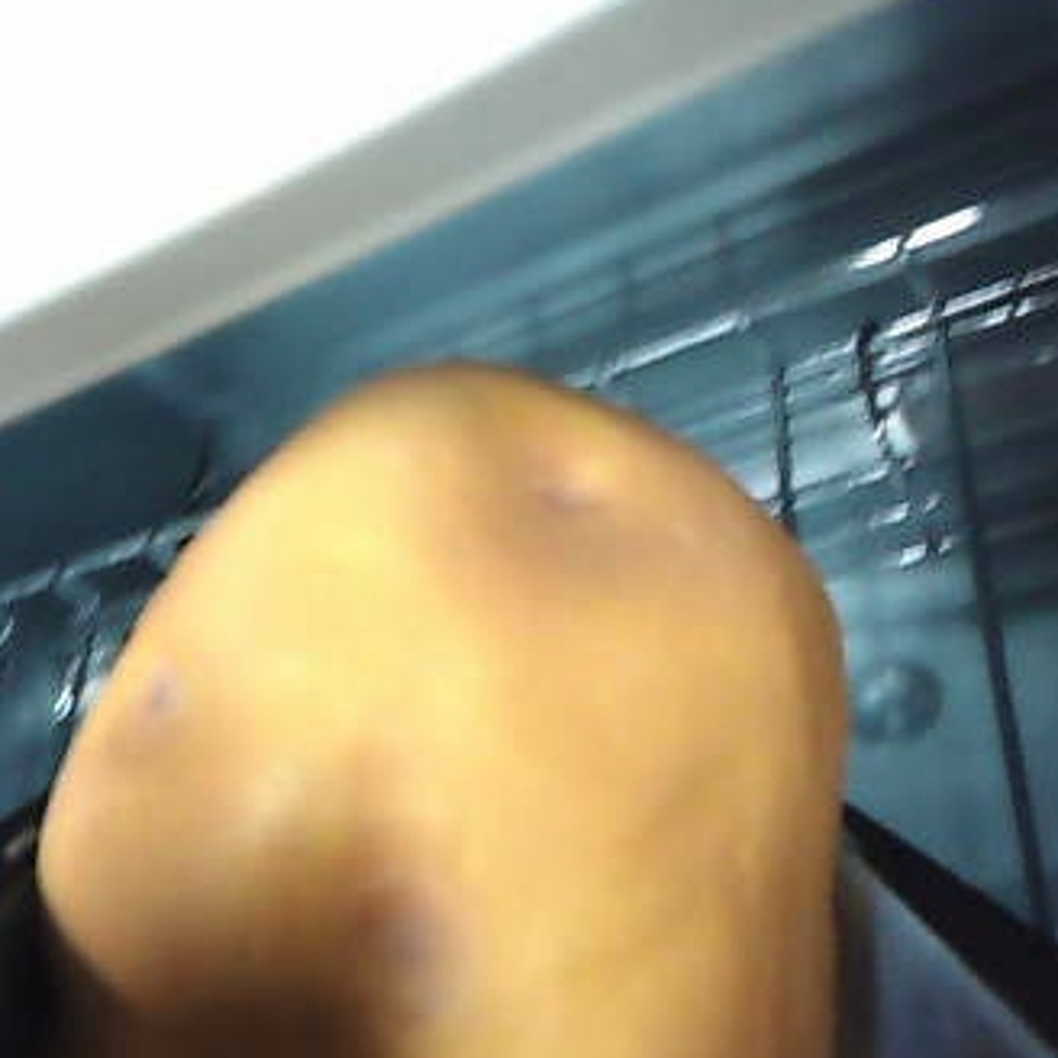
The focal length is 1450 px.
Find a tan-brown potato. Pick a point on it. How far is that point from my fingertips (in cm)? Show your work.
Where the fingertips would meet: pixel (434, 824), depth ≈ 13.4 cm
Tan-brown potato: pixel (433, 862), depth ≈ 8.9 cm
Forward = object depth - fingertip depth = 8.9 - 13.4 = -4.5 cm
Right of the fingertips ≈ 0.0 cm
Down from the fingertips ≈ -0.6 cm
Straight-line distance = sqrt(forward^2 + right^2 + down^2) = sqrt((-4.5)^2 + 0.0^2 + (-0.6)^2) = 4.5 cm
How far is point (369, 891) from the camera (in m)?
0.090
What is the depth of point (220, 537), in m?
0.108
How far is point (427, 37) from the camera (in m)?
0.070
